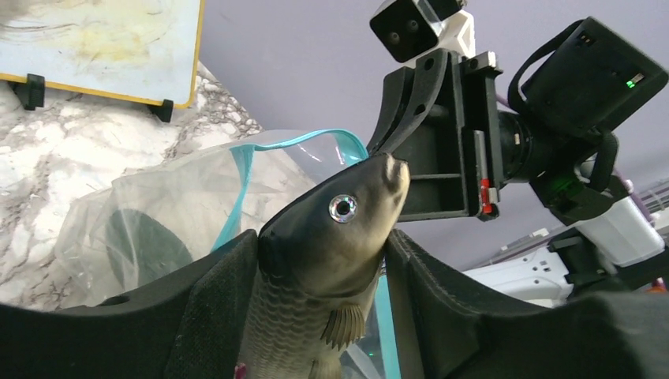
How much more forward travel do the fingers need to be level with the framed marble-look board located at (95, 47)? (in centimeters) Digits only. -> 29.1
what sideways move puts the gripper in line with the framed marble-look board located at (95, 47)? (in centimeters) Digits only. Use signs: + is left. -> 26.3
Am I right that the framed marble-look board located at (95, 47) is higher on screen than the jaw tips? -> yes
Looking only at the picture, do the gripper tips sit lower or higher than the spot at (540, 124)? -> lower
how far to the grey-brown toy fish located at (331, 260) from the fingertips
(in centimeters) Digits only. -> 2.7
